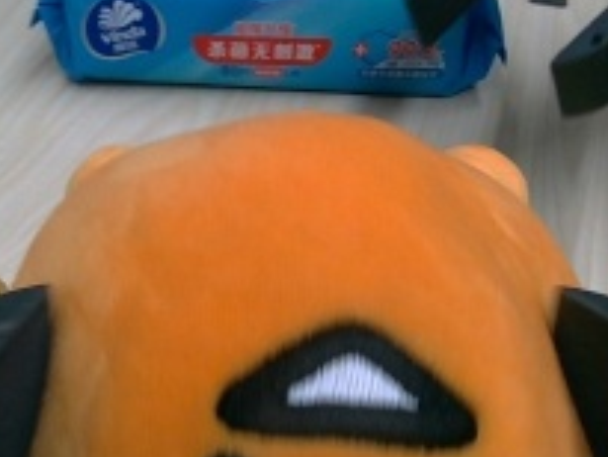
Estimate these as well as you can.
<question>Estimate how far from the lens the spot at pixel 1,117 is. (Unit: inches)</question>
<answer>That's 11.2 in.</answer>
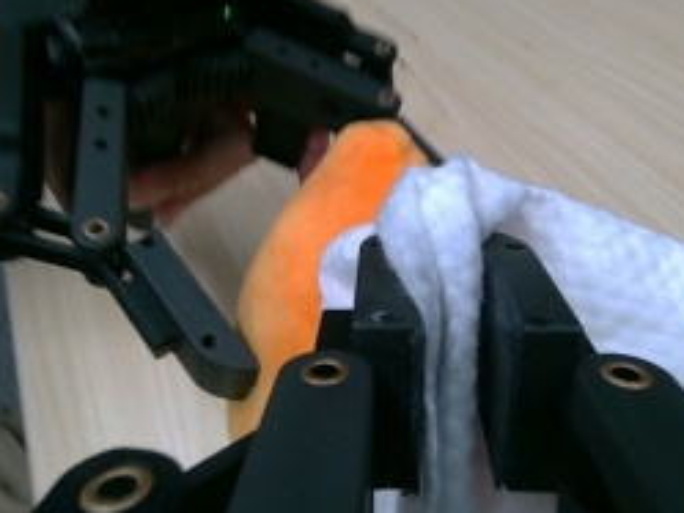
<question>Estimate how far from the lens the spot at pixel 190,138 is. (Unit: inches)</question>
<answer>That's 7.8 in.</answer>
